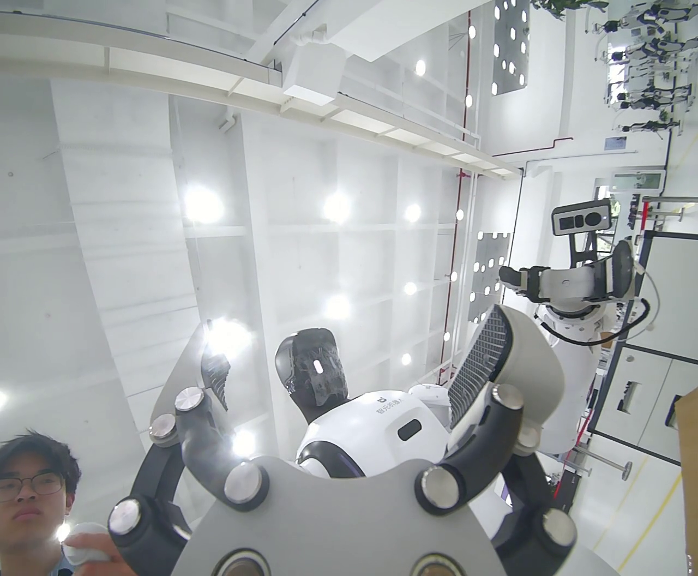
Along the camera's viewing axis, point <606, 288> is 276 mm out.
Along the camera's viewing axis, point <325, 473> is 463 mm out.
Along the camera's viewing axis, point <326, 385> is 746 mm out.
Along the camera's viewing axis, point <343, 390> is 770 mm out.
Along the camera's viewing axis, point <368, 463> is 440 mm out.
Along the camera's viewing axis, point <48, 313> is 2291 mm out.
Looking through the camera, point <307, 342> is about 816 mm away.
